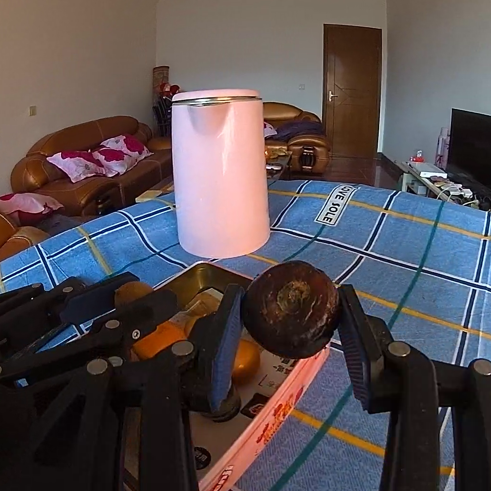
**Would a 0.05 meters gap between the fingers be too small for the dark fruit at (291, 309)?
Options: No | Yes**
No

**Okay, so there's the dark fruit at (291, 309). Is the kettle farther from the camera than that, or closer?
Options: closer | farther**
farther

**Is the dark fruit at (291, 309) down or up from the kettle, going by the image?
Options: down | up**
down

